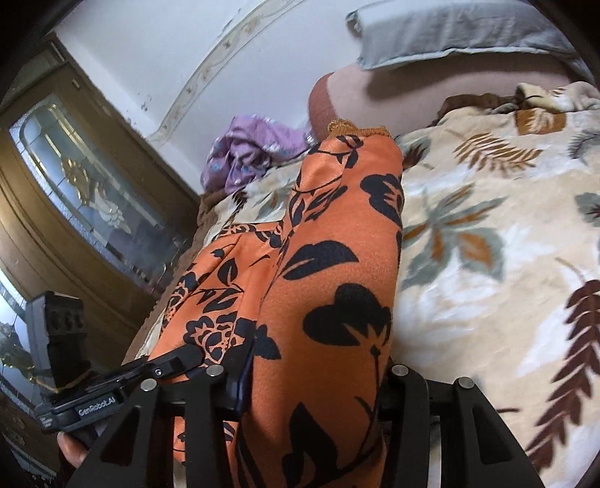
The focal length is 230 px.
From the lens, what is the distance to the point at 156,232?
0.980 m

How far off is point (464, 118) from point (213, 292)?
489mm

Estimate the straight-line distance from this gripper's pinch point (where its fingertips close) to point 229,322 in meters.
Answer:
0.057

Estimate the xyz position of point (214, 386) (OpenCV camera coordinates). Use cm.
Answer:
(-3.2, 4.3, 6.8)

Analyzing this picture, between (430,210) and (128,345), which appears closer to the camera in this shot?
(430,210)

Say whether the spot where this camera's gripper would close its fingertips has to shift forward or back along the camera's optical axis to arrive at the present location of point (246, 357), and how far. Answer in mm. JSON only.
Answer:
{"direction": "back", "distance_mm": 47}

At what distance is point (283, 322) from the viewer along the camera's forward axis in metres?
0.074

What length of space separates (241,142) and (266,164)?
4.00 inches

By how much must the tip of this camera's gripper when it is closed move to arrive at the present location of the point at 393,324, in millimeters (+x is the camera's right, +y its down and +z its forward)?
(80, 18, 65)

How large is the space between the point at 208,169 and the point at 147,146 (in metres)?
0.684

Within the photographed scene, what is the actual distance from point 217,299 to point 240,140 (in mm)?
537

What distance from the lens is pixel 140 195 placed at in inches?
35.93

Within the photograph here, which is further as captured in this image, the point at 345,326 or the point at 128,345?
the point at 128,345

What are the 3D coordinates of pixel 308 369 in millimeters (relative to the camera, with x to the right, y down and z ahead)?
(1, 31, 63)

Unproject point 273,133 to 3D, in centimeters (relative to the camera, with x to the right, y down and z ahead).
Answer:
(-8.2, -35.1, 54.5)

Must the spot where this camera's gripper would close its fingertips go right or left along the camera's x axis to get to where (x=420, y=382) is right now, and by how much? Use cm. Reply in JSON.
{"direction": "right", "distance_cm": 4.1}

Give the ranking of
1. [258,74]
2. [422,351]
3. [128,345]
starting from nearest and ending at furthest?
1. [422,351]
2. [258,74]
3. [128,345]

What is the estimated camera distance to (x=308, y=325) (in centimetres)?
7.0

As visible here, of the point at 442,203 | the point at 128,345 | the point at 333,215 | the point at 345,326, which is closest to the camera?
the point at 345,326

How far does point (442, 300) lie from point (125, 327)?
1.143 meters

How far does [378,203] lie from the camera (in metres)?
0.096

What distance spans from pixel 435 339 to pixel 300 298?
0.145 m

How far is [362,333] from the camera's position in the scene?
0.070 meters

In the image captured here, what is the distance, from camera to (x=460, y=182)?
0.234 metres

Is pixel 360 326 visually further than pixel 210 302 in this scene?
No

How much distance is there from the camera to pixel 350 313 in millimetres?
71

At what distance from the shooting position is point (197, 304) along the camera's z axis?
0.167m
